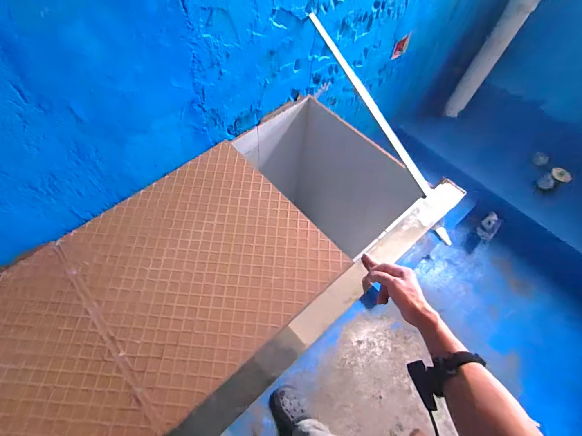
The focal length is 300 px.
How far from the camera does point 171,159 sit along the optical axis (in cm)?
77.1

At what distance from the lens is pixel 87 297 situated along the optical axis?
62.3 cm

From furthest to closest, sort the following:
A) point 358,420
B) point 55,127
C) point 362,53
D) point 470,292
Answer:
point 470,292, point 358,420, point 362,53, point 55,127

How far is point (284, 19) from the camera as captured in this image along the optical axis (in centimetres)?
73.3

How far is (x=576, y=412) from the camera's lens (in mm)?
1144

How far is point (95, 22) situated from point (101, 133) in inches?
8.12

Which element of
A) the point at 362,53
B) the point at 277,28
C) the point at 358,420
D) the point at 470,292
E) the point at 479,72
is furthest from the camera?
the point at 479,72

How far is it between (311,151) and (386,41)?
504 millimetres

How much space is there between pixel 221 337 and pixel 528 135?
2149 mm

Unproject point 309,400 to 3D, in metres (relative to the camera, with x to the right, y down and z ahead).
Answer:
(0.076, 0.769, 1.261)

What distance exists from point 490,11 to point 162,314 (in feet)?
6.414

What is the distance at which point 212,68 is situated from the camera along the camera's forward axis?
68.8 cm

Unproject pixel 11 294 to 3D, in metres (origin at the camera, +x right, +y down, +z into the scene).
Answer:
(-0.609, 0.168, 0.624)

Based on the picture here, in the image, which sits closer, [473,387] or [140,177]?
[473,387]

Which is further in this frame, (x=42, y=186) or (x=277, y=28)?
(x=277, y=28)

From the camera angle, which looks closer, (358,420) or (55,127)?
(55,127)

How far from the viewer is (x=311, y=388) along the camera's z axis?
1286 millimetres

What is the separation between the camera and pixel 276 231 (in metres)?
0.730

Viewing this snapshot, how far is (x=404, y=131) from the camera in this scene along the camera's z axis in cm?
201.2

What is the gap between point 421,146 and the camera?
2051 millimetres

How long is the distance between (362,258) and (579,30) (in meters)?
1.883

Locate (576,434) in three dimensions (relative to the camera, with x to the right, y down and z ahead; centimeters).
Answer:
(106.8, 81.2, 116.4)

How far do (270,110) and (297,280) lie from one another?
54.2cm
